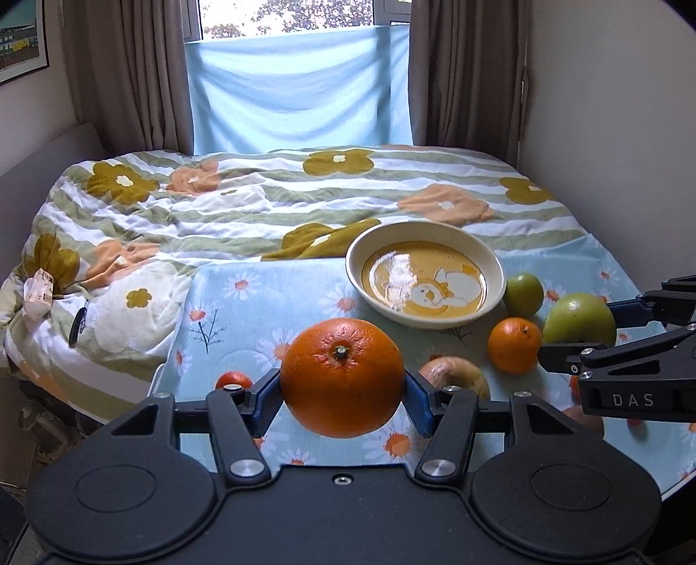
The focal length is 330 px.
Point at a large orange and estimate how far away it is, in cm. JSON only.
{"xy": [342, 371], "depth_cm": 12.1}
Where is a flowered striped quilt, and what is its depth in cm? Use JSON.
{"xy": [124, 230], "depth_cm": 88.8}
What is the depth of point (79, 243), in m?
0.764
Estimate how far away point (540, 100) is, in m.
1.034
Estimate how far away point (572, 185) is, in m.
0.991
